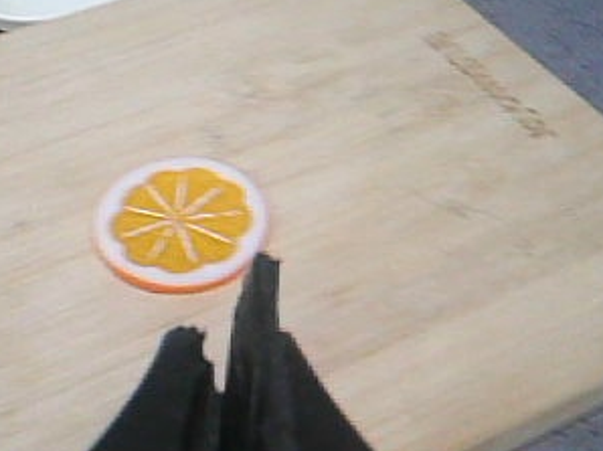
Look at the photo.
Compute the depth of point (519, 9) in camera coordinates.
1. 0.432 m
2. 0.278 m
1

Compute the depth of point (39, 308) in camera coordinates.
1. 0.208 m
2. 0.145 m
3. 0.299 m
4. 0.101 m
3

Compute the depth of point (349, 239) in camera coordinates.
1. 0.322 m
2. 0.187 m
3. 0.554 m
1

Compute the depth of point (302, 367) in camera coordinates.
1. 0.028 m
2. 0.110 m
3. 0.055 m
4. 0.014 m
2

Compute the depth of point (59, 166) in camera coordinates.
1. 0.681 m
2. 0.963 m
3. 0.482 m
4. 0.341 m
4

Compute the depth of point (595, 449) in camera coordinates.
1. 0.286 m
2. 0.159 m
1

